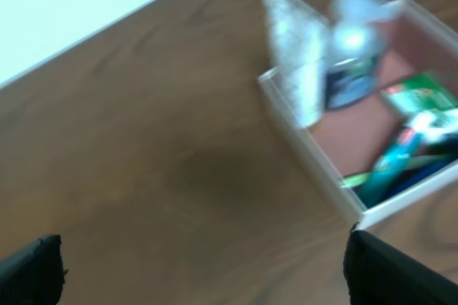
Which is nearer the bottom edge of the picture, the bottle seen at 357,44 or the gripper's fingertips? the gripper's fingertips
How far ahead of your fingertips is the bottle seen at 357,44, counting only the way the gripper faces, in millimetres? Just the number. 287
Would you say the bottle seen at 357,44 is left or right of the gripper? right
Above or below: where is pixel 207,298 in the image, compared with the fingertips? below
